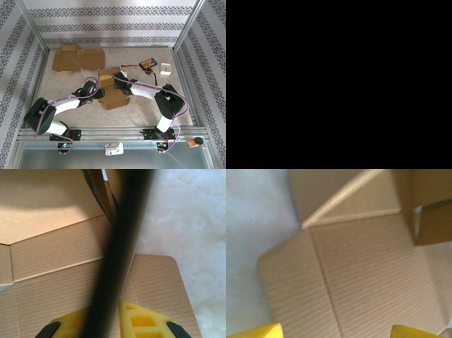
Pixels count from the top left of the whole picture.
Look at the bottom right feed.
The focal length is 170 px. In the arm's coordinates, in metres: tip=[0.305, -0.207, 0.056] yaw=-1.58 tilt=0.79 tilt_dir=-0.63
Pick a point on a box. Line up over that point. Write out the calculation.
Box: at (373, 295)
Spot straight below the gripper: (307, 322)
Offset right in the image ≈ 0.065 m
Offset up in the image ≈ 0.022 m
Image right, in the arm's axes = (cos(yaw), sin(yaw)) = (cos(-1.58), sin(-1.58)) = (-0.009, -1.000)
Image up, in the arm's axes = (-sin(yaw), cos(yaw)) = (1.000, -0.009)
Move = offset right × image right + offset up × image up = 0.065 × (-0.009, -1.000) + 0.022 × (1.000, -0.009) = (0.021, -0.065) m
Goal = tip + move = (0.305, -0.207) + (0.021, -0.065) = (0.326, -0.272) m
Length of the move = √(0.021² + (-0.065)²) = 0.068 m
Lined up to begin with (within 0.02 m)? 0.068 ≥ 0.02, so no
